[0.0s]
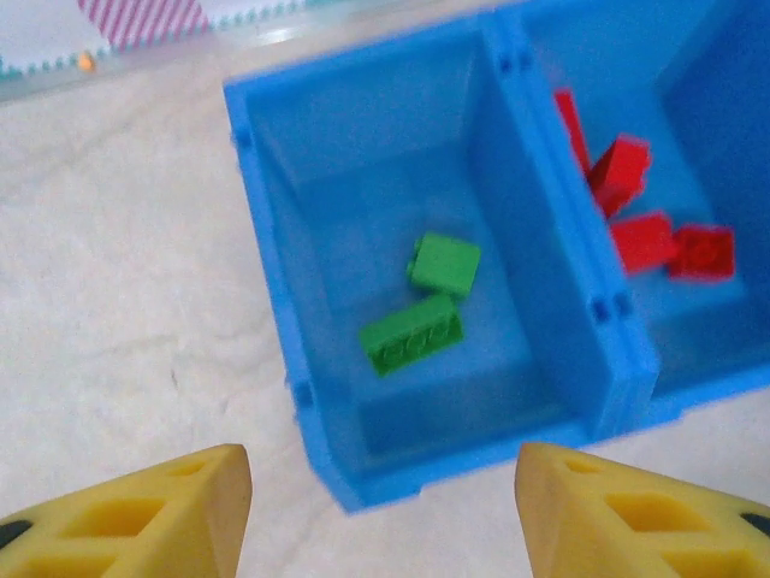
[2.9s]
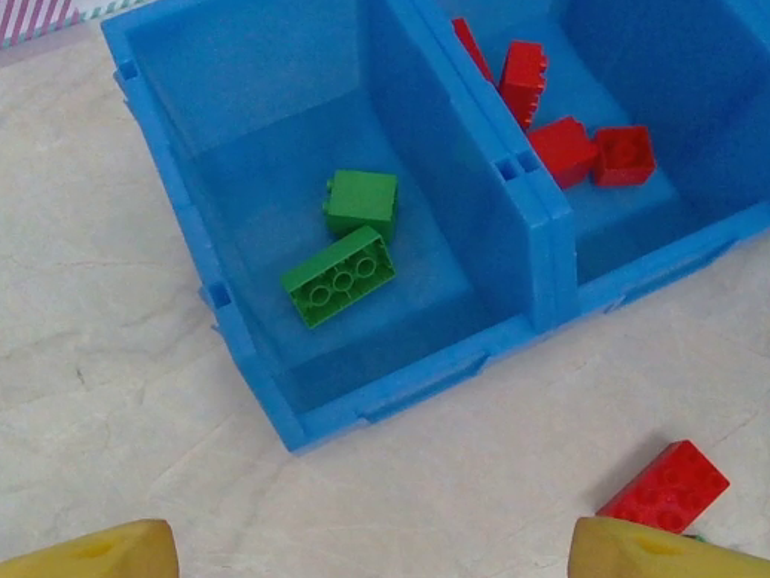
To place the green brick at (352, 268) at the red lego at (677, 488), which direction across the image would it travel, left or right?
Right.
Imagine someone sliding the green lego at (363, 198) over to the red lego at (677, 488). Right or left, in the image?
Right.
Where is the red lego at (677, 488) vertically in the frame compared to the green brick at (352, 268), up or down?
Down.
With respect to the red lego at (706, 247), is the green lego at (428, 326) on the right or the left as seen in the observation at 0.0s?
Left.
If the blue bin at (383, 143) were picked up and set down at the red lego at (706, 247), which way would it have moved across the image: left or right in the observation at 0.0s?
Right.
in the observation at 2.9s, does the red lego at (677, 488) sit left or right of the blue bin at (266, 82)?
Right.
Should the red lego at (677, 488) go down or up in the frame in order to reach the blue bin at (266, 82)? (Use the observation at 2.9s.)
Up.
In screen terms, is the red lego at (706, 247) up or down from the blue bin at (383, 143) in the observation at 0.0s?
Down.
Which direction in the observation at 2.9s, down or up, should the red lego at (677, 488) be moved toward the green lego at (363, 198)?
Up.
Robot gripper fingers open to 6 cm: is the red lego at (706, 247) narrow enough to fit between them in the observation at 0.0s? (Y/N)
Y.
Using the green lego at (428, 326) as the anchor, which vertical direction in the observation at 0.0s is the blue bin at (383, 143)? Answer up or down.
Up.
